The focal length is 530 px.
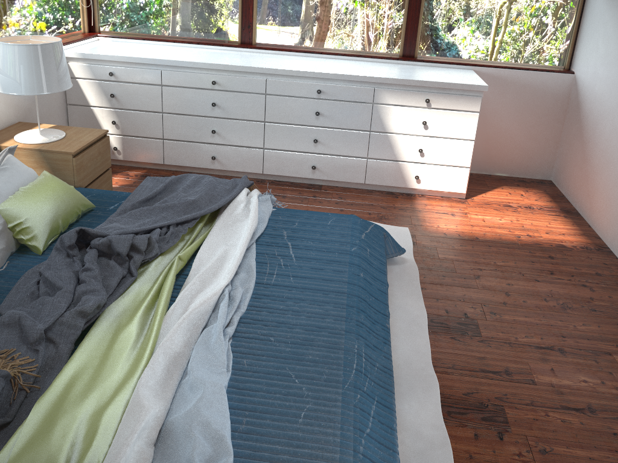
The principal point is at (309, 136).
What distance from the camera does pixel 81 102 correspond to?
3994 millimetres

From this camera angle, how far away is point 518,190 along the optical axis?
13.7ft

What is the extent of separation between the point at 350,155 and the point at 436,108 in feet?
2.32

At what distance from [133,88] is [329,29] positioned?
5.33 feet

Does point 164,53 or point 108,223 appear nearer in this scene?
point 108,223

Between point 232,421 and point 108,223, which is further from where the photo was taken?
point 108,223

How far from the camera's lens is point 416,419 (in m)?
1.98

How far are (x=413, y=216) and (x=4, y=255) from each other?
2.44m

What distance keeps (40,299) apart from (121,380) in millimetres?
501

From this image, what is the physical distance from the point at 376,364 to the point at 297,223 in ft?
3.24

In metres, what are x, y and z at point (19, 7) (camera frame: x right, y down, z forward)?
(-1.97, -0.88, 3.59)

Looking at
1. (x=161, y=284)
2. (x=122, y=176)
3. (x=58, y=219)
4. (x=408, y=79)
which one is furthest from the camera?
(x=122, y=176)

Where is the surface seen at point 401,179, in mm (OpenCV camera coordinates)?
(686, 323, 3925)

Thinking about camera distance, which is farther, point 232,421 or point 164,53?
point 164,53

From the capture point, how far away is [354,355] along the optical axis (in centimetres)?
189

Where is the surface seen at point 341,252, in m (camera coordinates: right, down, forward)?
(0.16, 0.56, 2.54)

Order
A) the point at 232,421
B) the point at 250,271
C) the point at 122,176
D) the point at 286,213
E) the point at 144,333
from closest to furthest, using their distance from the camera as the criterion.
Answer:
1. the point at 232,421
2. the point at 144,333
3. the point at 250,271
4. the point at 286,213
5. the point at 122,176

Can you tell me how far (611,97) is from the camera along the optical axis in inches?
139

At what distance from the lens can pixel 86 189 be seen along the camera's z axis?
303 centimetres

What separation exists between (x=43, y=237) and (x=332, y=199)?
6.51ft

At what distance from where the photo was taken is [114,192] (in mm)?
3027

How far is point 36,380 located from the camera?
1.64 meters

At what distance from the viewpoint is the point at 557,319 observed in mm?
2635
